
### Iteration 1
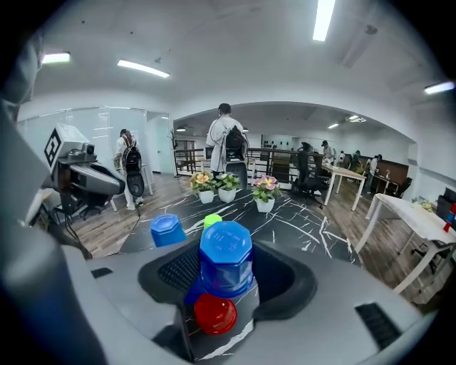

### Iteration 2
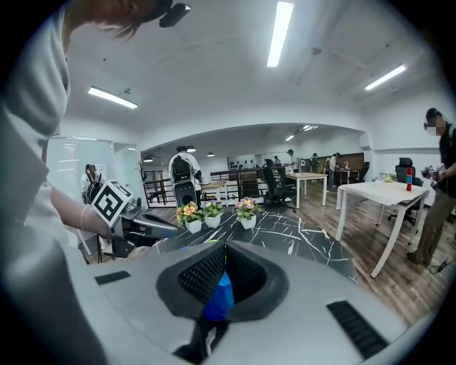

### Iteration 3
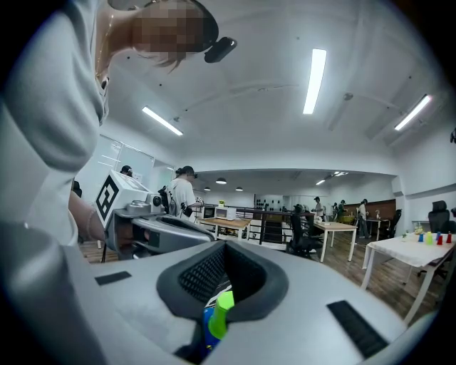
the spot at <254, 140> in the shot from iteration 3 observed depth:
2.79 meters
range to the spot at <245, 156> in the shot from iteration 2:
4.26 meters
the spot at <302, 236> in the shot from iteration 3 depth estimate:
1.64 meters
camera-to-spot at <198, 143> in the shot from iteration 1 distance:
4.72 meters
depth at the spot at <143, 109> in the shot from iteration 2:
2.23 meters
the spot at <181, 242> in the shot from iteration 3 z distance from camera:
0.10 meters
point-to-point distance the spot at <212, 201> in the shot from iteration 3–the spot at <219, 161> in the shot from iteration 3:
2.24 meters
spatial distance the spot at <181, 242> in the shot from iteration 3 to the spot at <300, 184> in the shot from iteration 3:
4.96 meters
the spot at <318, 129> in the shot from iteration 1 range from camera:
3.01 meters
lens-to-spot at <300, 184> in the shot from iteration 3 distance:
3.99 meters
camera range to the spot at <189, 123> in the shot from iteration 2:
2.53 meters
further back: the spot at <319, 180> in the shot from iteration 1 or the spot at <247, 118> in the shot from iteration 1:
the spot at <247, 118> in the shot from iteration 1
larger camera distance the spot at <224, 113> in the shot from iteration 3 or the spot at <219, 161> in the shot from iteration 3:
the spot at <219, 161> in the shot from iteration 3
